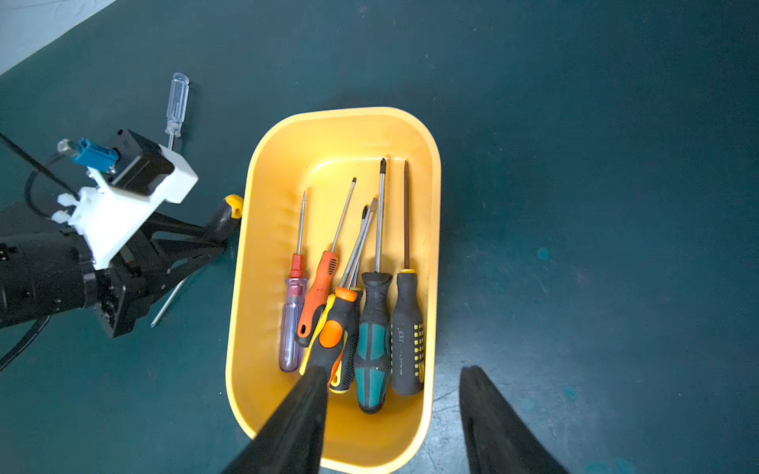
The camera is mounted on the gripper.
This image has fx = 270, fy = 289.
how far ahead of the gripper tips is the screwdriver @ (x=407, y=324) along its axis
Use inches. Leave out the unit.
4.3
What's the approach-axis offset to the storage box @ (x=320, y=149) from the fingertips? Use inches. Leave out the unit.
8.5
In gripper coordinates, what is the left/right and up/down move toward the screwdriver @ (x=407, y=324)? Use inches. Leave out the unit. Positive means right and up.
[+0.7, -3.1]
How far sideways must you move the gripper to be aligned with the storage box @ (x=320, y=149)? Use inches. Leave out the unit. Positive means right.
-2.7
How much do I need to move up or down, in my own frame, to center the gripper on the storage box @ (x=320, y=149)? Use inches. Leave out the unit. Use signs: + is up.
+1.5
